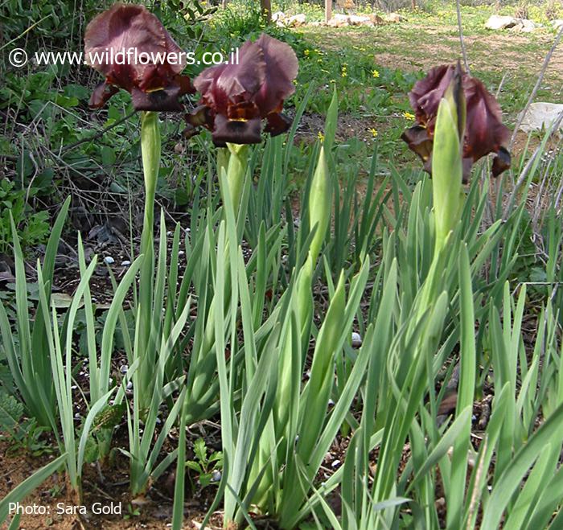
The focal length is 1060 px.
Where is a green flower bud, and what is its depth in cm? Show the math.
Pixel: (318, 206)
Endpoints: (314, 265), (322, 146)
Size in the image = sqrt((322 - 314)^2 + (265 - 146)^2) = 119 px
Real size ≈ 9.1 cm
Distance from the camera = focal length * real size / size in the image = 1060 * 9.1 / 119 = 81.1 cm
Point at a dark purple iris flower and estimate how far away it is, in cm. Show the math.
Pixel: (476, 121)
Endpoints: (413, 88), (510, 159)
Size in the image = sqrt((510 - 413)^2 + (159 - 88)^2) = 120 px
Real size ≈ 9.3 cm
Distance from the camera = focal length * real size / size in the image = 1060 * 9.3 / 120 = 82.2 cm
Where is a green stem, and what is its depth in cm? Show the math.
Pixel: (148, 244)
Endpoints: (145, 406), (150, 112)
Size in the image = sqrt((150 - 145)^2 + (406 - 112)^2) = 294 px
Real size ≈ 25.3 cm
Distance from the camera = focal length * real size / size in the image = 1060 * 25.3 / 294 = 91.2 cm
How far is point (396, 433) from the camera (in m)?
0.768
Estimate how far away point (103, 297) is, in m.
1.225
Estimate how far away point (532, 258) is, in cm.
130.9
